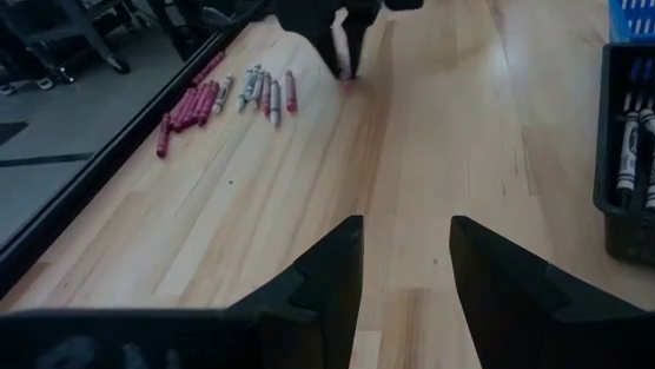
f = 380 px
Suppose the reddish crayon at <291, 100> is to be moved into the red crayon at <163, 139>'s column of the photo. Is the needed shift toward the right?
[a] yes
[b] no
b
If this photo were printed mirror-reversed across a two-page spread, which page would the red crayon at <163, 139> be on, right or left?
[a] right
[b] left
a
